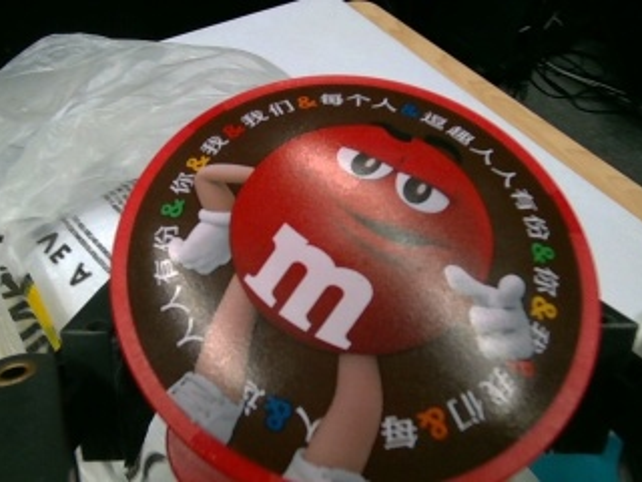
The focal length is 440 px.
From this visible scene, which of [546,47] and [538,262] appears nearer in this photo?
[538,262]

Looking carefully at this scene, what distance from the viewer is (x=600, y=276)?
0.325 meters

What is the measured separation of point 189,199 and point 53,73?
267 mm

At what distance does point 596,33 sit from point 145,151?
6.662 ft

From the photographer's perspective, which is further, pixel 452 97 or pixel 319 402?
pixel 452 97

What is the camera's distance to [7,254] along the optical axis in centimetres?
24.7

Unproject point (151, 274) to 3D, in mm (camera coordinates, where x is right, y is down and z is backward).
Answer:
(-20, 4, -50)

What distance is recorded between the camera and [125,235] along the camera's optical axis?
0.171 feet

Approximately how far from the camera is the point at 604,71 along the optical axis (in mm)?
1717

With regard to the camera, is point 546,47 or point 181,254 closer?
point 181,254

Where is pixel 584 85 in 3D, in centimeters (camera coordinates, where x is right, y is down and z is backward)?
(96.0, -56.9, -166.6)

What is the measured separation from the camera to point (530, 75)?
63.95 inches

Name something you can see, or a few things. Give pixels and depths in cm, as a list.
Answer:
- plastic bag (65, 121): 26.0 cm
- candy tin (356, 292): 4.9 cm

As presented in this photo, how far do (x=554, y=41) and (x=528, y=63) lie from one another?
0.578 feet

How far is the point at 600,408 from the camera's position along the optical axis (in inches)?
2.68

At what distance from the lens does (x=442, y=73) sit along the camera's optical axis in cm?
45.8

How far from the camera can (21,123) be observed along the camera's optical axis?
0.896 feet

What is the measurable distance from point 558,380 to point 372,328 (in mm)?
21
